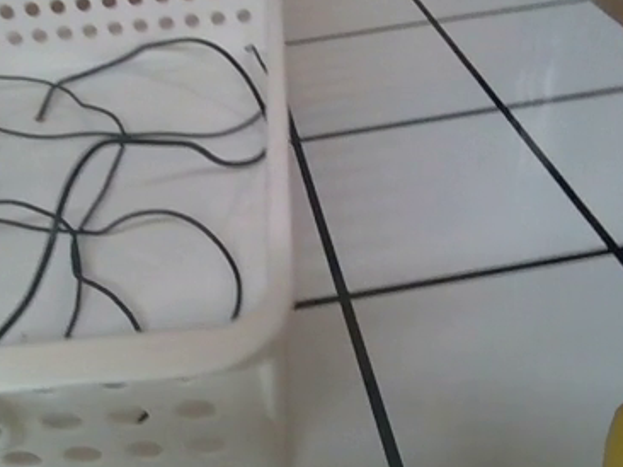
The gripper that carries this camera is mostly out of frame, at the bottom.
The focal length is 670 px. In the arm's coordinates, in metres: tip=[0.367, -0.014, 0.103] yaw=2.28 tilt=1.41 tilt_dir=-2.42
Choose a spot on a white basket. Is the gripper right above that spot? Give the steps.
White basket: at (160, 418)
Going straight down, the gripper lands: below the picture
Offset right in the picture ≈ -0.028 m
Offset up in the picture ≈ 0.036 m
Picture right, in the arm's axes = (cos(yaw), sin(yaw)) = (cos(2.28), sin(2.28)) = (-0.651, 0.759)
Picture up, in the arm's axes = (-sin(yaw), cos(yaw)) = (-0.759, -0.651)
Move = offset right × picture right + offset up × picture up = -0.028 × (-0.651, 0.759) + 0.036 × (-0.759, -0.651) = (-0.009, -0.045) m
Goal = tip + move = (0.367, -0.014) + (-0.009, -0.045) = (0.358, -0.059) m
Distance to move = √((-0.009)² + (-0.045)²) = 0.046 m
Lined up (within 0.02 m)? 0.046 ≥ 0.02, so no
